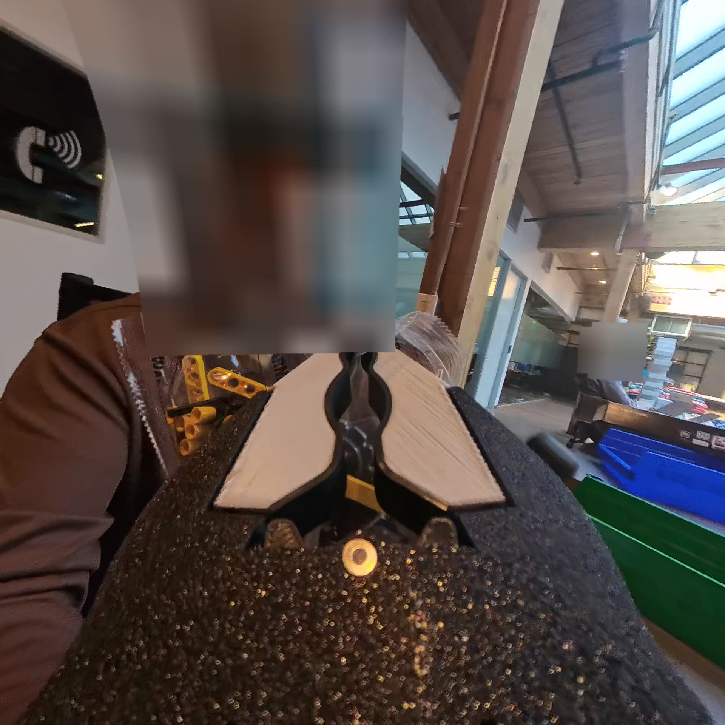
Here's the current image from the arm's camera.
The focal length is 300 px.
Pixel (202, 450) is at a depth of 7.5 centimeters.
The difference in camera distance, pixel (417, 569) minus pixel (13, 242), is -144.0 centimeters.
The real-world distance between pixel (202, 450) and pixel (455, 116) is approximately 362.4 centimeters.
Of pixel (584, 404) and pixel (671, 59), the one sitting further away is pixel (671, 59).
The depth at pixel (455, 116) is 276.8 centimeters.
